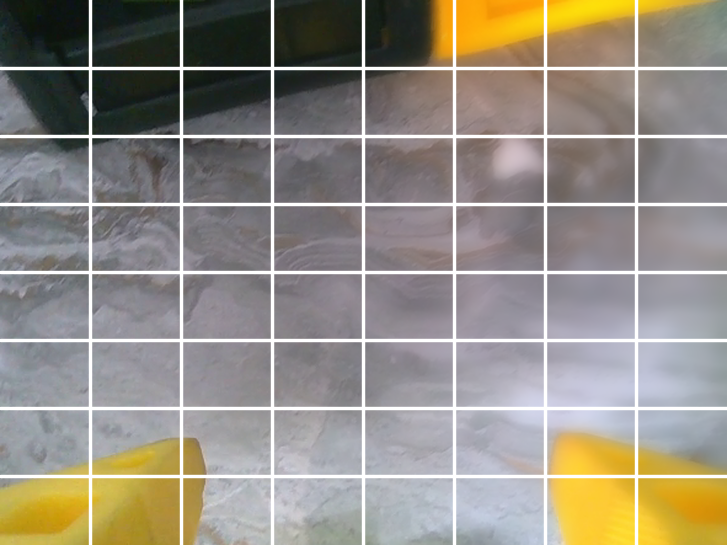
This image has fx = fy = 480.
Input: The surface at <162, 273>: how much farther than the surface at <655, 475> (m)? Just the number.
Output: 0.099
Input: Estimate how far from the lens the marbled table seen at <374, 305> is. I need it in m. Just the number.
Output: 0.172
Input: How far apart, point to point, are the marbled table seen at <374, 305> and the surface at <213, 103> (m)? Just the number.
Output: 0.084
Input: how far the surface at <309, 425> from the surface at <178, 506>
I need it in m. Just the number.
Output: 0.084
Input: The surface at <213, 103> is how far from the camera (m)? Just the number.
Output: 0.149
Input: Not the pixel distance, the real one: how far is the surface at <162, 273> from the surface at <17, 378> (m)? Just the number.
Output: 0.058
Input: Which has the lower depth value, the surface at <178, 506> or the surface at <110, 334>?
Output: surface at <178, 506>
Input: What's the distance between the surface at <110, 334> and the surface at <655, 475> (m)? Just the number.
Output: 0.161
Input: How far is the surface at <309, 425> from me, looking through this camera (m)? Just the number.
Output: 0.164
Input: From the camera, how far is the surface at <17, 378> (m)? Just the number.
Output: 0.160
